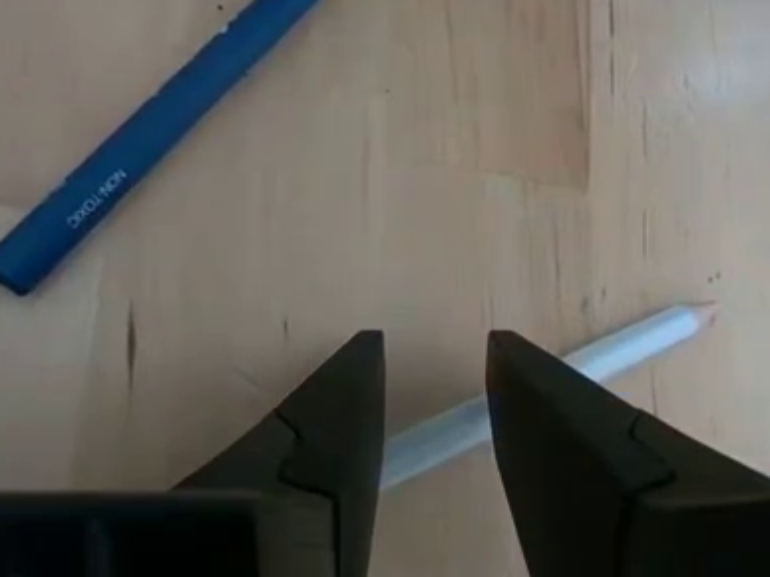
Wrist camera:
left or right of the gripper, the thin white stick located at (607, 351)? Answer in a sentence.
The thin white stick located at (607, 351) lies to the gripper's right.

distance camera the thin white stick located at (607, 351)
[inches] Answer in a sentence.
From where the picture was taken, the thin white stick located at (607, 351) is about 5 inches away.

